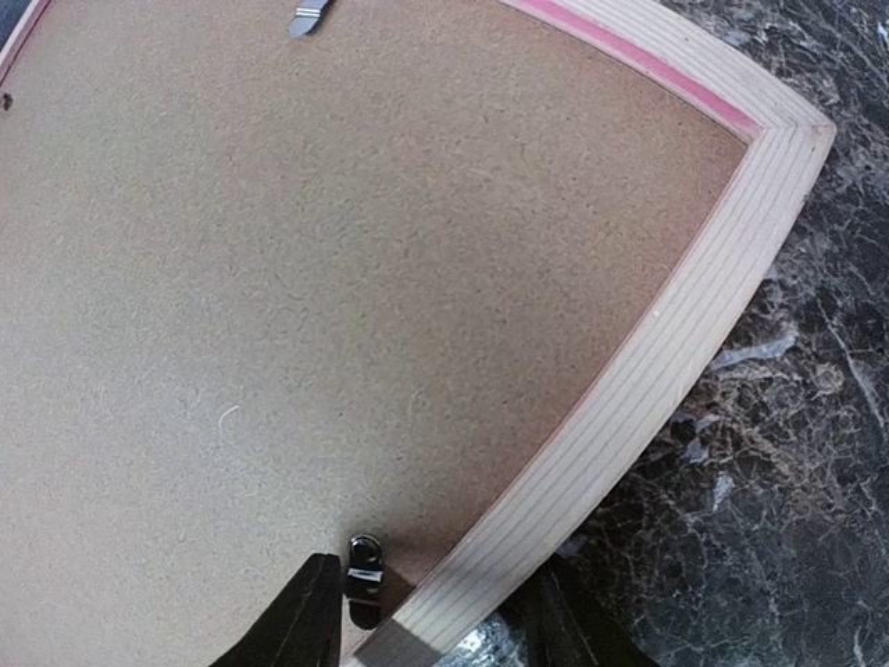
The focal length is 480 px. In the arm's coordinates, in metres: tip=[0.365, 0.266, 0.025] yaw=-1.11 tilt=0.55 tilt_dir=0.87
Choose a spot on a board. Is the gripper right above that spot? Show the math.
Board: pixel (391, 274)
Where the gripper would land: (435, 572)
Error right in the image: about -0.010 m
Error up in the image: about 0.065 m
Image right, in the arm's axes = (cos(yaw), sin(yaw)) = (cos(-1.11), sin(-1.11)) = (0.445, -0.896)
Image up, in the arm's axes = (-sin(yaw), cos(yaw)) = (0.896, 0.445)
Move = error right * image right + error up * image up = -0.010 * (0.445, -0.896) + 0.065 * (0.896, 0.445) = (0.054, 0.038) m
Goal = tip + move = (0.365, 0.266) + (0.054, 0.038) = (0.419, 0.304) m
Distance to move = sqrt(0.054^2 + 0.038^2) = 0.066 m
Lined up (within 0.02 m)? 0.066 >= 0.02, so no
